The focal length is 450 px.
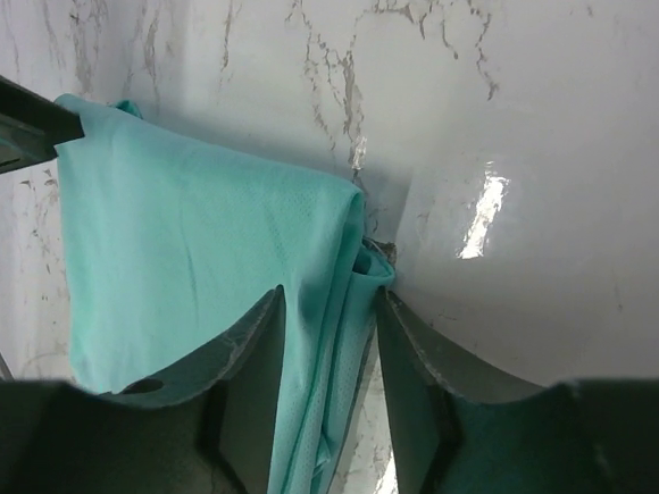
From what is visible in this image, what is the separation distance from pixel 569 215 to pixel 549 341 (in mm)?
34

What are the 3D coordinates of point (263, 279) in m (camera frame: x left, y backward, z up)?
(0.026, -0.172, -0.013)

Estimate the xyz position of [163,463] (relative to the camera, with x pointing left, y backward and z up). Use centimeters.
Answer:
(2.0, -5.4, -2.6)

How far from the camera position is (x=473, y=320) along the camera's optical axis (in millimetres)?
133

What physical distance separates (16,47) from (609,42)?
48.8cm

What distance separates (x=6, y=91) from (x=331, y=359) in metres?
0.22

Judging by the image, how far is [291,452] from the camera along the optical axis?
0.554 ft

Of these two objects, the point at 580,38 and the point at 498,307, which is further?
the point at 498,307

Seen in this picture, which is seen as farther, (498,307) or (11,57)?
(11,57)

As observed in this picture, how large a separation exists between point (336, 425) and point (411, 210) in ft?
0.28

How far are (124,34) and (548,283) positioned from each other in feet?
0.88

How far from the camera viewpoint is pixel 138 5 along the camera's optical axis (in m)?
0.25

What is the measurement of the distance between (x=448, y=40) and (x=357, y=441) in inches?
5.66

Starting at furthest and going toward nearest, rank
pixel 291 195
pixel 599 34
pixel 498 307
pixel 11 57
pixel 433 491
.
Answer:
pixel 11 57 → pixel 291 195 → pixel 498 307 → pixel 599 34 → pixel 433 491

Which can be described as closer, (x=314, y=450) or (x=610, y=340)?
(x=610, y=340)

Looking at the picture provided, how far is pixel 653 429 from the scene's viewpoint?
0.03 metres

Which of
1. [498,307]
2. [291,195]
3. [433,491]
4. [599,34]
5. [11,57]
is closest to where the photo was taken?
[433,491]

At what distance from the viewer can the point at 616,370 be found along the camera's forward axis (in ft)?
0.35

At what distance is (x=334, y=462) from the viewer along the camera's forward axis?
175 millimetres

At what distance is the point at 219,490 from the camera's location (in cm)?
6.9

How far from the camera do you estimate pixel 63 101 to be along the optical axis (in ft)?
0.85

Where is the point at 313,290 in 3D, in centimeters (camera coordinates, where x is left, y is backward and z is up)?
(0.5, -15.0, -1.4)

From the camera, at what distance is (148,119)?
0.25 metres
